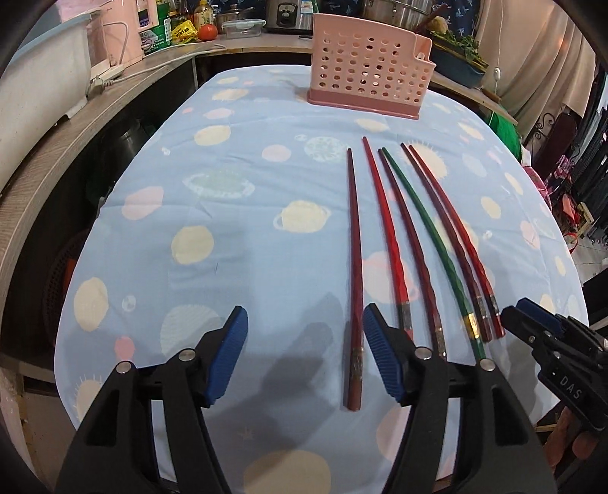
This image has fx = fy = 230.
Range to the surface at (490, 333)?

13.3cm

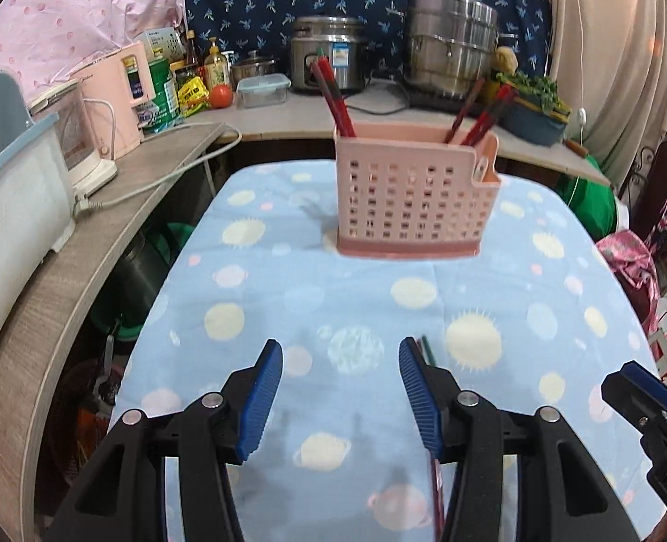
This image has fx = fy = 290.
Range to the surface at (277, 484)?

17.6cm

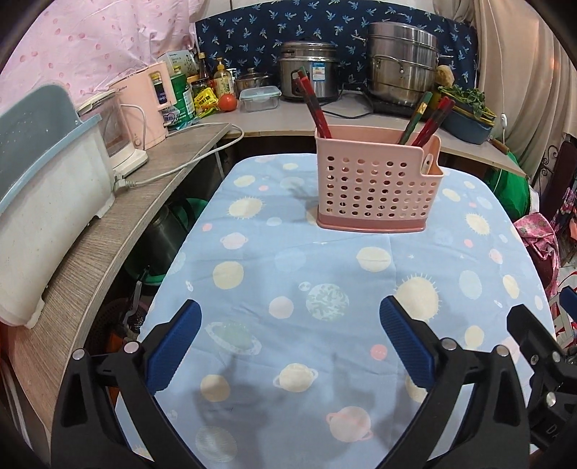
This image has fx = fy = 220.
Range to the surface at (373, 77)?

60.6cm

